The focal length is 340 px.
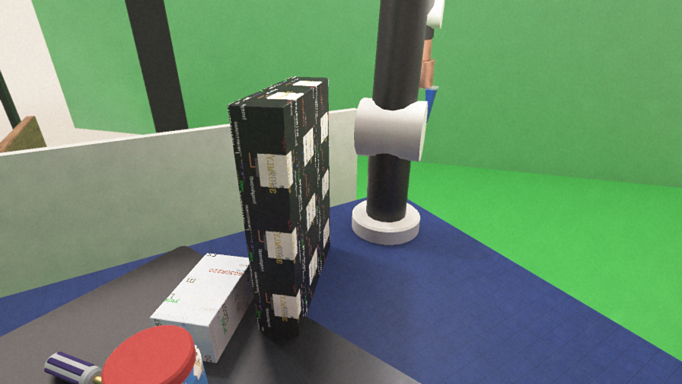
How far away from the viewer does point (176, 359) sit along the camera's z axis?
0.26m

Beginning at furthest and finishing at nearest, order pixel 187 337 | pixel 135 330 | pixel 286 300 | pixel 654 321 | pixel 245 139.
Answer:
pixel 654 321, pixel 135 330, pixel 286 300, pixel 245 139, pixel 187 337

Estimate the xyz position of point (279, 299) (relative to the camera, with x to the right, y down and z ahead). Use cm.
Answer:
(-7.5, 13.2, 42.0)

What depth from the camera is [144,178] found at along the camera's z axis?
2.326 feet

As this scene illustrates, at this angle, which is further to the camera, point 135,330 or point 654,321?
point 654,321

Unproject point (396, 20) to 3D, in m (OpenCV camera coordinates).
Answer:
(0.085, -0.261, 0.520)

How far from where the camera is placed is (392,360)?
41.1 centimetres

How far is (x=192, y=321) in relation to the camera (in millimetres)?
385

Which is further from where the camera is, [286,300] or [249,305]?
[249,305]

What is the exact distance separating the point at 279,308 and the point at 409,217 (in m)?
0.32

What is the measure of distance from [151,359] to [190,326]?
0.420 feet

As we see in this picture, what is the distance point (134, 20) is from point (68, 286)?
3.592 feet

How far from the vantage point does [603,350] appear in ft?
1.40

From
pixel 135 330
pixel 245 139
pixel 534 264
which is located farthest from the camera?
pixel 534 264

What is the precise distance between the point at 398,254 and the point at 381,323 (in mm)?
164

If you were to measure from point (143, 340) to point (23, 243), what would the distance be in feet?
1.88

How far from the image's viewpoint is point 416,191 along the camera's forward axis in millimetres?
2871

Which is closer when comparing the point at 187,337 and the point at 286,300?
the point at 187,337

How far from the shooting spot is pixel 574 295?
1.77 metres

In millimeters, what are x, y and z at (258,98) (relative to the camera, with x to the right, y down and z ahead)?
(-85, -95, 350)

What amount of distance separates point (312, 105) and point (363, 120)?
158mm

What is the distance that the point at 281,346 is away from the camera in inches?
16.88

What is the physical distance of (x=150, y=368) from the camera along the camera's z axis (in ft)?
0.84
